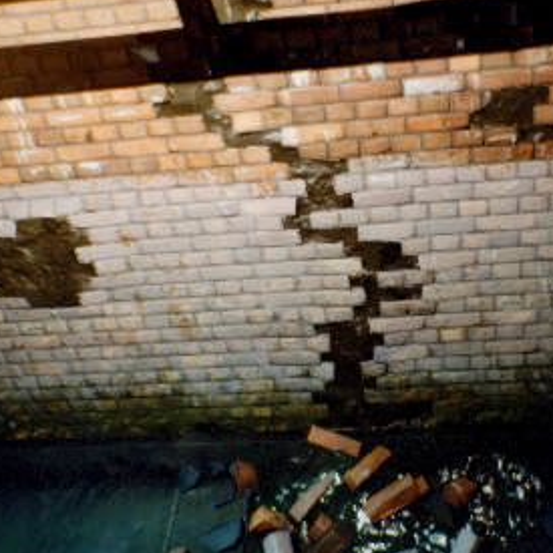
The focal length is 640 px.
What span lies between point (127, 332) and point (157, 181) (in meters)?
0.98

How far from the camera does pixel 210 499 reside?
160 inches

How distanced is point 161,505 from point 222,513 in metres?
0.39

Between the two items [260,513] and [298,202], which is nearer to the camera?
[298,202]

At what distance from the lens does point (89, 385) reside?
14.1 ft

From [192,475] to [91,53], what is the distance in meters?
2.46

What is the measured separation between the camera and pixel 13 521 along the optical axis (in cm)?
437

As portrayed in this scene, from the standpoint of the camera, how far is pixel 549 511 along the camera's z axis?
336cm

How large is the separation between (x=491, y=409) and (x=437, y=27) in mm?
2162

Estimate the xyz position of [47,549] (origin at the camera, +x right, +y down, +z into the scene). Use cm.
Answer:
(-127, 158, 418)

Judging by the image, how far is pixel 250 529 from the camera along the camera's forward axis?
370 cm

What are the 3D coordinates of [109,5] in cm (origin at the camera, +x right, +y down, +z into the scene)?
(-76, -129, 321)

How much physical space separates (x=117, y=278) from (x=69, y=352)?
0.66 m

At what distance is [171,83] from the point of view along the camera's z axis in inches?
132

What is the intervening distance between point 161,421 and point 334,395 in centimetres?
112

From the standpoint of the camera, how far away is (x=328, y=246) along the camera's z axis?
11.4ft

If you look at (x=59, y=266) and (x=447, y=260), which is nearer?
(x=447, y=260)

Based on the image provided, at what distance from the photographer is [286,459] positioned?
400 centimetres

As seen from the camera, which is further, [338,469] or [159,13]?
[338,469]

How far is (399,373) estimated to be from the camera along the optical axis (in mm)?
3710

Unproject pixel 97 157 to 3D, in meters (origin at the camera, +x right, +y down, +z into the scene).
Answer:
(-0.91, -0.64, 3.64)

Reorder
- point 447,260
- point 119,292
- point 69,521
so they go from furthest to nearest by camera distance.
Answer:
point 69,521
point 119,292
point 447,260

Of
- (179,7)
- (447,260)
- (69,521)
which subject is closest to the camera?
(179,7)
